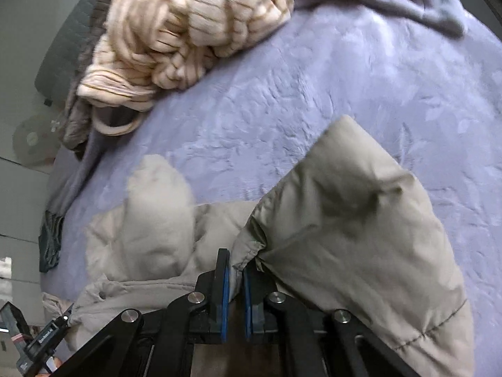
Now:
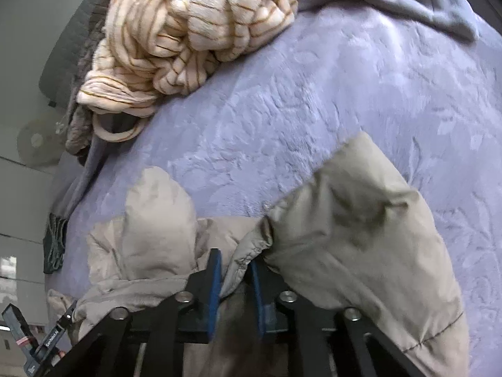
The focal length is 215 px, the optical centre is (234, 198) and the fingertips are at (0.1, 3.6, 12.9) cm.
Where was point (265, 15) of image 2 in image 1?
[262, 12]
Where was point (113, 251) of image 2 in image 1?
[112, 240]
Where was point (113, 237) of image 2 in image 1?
[112, 226]
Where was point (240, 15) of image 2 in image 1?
[239, 12]
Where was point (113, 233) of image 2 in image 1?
[112, 223]
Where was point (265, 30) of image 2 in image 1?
[263, 27]
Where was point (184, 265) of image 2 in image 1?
[184, 248]
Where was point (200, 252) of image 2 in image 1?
[199, 235]
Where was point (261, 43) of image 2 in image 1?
[259, 38]
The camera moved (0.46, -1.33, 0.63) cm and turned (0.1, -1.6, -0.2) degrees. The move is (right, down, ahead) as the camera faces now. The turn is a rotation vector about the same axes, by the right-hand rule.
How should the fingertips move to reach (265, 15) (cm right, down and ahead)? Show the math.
In image 1: (262, 12)
Lens distortion: too large to triangulate
Depth ≈ 17.3 cm
Right of the camera ≈ 3.5 cm
Down from the camera ≈ -20.6 cm
From the fingertips = (right, down, depth) − fingertips = (3.5, -20.6, 17.3) − (0.1, 3.6, 12.9) = (3.4, -24.2, 4.4) cm
Between the fingers? no
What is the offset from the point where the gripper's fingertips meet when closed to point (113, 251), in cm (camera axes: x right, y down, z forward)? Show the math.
In image 1: (112, 240)
Lens distortion: too large to triangulate
Depth ≈ 23.1 cm
Right of the camera ≈ -14.9 cm
Down from the camera ≈ 6.5 cm
From the fingertips = (right, down, depth) − fingertips = (-14.9, 6.5, 23.1) − (0.1, 3.6, 12.9) = (-15.0, 2.9, 10.2) cm
Between the fingers? no
